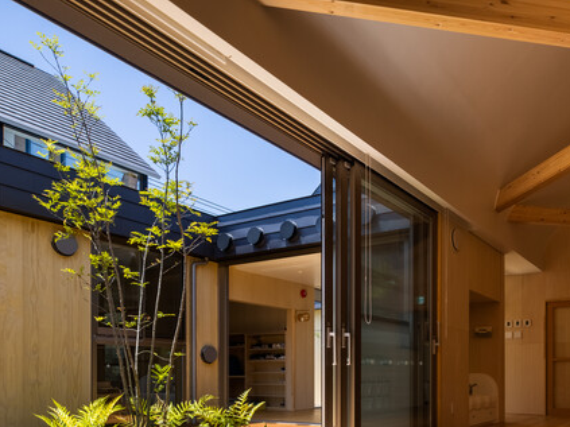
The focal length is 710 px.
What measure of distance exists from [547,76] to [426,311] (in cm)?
277

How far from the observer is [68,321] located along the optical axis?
8.57 meters

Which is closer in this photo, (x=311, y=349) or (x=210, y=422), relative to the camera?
(x=210, y=422)

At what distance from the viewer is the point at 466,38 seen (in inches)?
226

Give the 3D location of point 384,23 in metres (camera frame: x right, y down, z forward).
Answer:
(0.72, -1.38, 5.11)

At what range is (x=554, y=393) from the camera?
11248mm

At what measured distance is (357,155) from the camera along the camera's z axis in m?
5.91

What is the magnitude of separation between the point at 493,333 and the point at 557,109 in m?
3.68

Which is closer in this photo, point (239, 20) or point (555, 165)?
point (239, 20)

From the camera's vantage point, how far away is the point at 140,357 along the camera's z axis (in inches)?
383

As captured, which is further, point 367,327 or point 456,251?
point 456,251

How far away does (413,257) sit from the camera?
731 cm

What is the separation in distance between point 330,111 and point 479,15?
1326mm

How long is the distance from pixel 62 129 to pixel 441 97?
206 inches

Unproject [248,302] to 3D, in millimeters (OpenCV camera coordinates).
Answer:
(-562, 1413, 11531)

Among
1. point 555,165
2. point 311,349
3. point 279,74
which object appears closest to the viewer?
point 279,74

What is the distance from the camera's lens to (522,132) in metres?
7.71

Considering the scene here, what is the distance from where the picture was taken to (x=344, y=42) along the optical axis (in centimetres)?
496

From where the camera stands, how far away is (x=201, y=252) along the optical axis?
1062 centimetres

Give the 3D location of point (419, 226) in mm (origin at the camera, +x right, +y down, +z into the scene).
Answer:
(1442, 145, 7529)

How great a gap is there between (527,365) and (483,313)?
2.24m

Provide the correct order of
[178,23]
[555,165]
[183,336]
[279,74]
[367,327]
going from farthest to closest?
[183,336]
[555,165]
[367,327]
[279,74]
[178,23]

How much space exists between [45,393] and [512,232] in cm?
623
